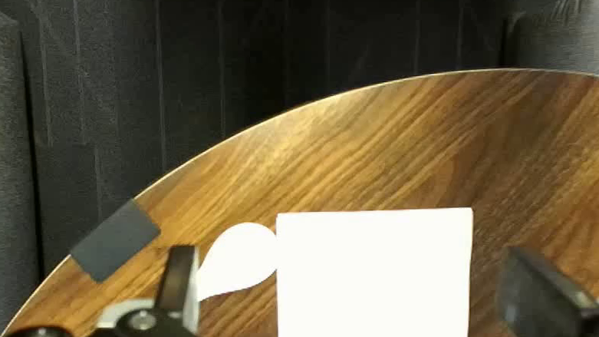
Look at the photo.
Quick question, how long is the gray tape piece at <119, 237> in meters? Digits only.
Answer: 0.05
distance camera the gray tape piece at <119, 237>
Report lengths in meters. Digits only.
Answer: 0.33
